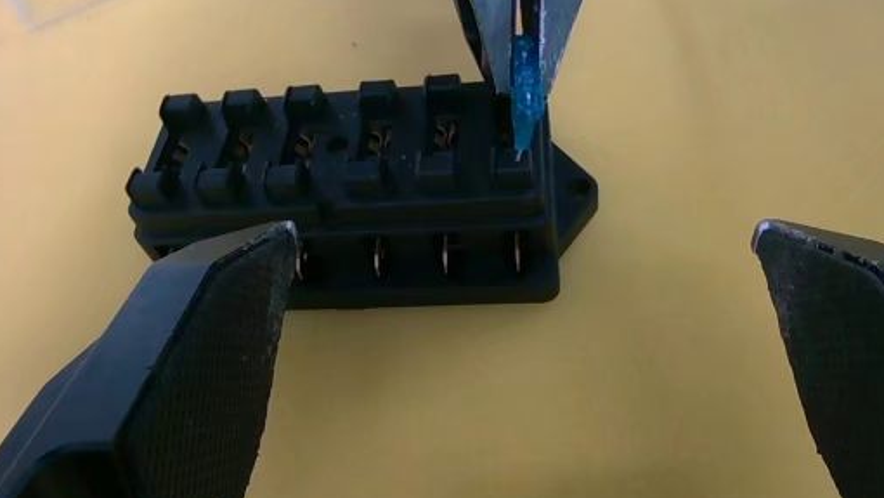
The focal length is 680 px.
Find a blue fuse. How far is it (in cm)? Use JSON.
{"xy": [527, 94], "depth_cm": 13.0}
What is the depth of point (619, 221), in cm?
15.7
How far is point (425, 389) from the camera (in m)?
0.135
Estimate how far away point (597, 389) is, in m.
0.130
